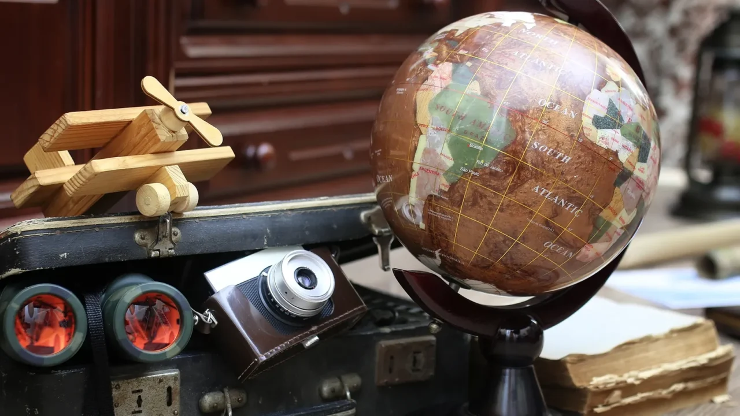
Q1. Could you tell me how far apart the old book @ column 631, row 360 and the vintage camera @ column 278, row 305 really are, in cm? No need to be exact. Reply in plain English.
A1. Measured in 3D, the distance from the old book @ column 631, row 360 to the vintage camera @ column 278, row 305 is 36 cm.

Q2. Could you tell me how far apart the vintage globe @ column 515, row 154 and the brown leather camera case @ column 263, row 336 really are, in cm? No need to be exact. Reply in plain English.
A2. Measured in 3D, the distance from the vintage globe @ column 515, row 154 to the brown leather camera case @ column 263, row 336 is 23 cm.

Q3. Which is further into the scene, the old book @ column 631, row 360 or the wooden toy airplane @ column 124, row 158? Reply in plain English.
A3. For the old book @ column 631, row 360 versus the wooden toy airplane @ column 124, row 158, the deeper object is the old book.

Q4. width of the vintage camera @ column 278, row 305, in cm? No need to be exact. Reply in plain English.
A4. The estimated width of the vintage camera @ column 278, row 305 is 11 cm.

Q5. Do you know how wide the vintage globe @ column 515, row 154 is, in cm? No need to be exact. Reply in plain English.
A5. The vintage globe @ column 515, row 154 is roughly 21 cm across.

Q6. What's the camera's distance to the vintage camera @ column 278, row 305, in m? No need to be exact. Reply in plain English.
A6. Relative to the camera, the vintage camera @ column 278, row 305 sits at a depth of 0.88 m.

